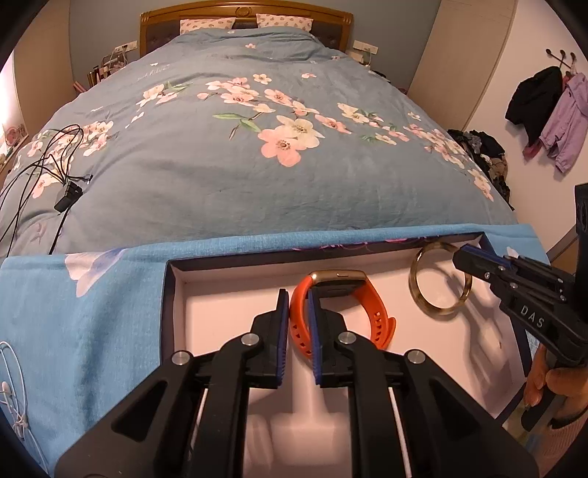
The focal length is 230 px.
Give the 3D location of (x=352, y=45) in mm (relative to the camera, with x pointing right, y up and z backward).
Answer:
(513, 1752, -1473)

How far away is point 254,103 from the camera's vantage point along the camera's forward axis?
1.323 feet

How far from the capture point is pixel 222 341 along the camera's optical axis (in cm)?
12.5

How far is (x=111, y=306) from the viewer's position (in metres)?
0.113

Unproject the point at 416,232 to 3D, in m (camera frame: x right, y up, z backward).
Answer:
(0.100, 0.004, -0.171)

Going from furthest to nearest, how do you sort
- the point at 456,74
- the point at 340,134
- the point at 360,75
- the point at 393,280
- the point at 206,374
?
the point at 456,74 → the point at 360,75 → the point at 340,134 → the point at 393,280 → the point at 206,374

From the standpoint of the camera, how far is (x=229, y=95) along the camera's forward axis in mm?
398

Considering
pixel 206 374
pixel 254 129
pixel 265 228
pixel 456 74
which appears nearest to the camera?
pixel 206 374

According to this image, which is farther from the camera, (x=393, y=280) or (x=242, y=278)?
(x=393, y=280)

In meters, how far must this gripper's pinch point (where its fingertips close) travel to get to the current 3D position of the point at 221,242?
0.059

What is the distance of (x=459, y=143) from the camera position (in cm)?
120.0

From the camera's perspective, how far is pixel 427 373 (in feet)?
0.183

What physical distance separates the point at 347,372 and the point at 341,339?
1.4 centimetres

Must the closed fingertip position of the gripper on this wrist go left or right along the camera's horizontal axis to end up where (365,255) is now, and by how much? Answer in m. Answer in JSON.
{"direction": "right", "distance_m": 0.050}

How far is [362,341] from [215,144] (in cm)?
32.1

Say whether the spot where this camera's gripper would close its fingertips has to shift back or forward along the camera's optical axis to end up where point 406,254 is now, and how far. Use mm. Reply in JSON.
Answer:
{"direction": "forward", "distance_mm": 43}

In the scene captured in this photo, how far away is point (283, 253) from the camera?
0.138 meters

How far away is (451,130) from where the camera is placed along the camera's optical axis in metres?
1.264

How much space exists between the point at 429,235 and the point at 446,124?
2.086 meters

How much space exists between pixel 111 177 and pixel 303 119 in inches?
14.49

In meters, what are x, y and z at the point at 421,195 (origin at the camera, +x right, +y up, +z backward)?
(0.236, 0.079, -0.377)

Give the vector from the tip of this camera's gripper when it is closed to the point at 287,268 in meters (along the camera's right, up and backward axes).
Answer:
(-0.005, 0.014, -0.016)

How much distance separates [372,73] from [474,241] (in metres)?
1.268

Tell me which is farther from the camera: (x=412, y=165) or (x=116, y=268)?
(x=412, y=165)

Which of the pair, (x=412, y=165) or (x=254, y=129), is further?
(x=412, y=165)

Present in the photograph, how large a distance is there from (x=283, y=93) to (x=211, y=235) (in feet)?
1.585

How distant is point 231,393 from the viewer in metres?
0.052
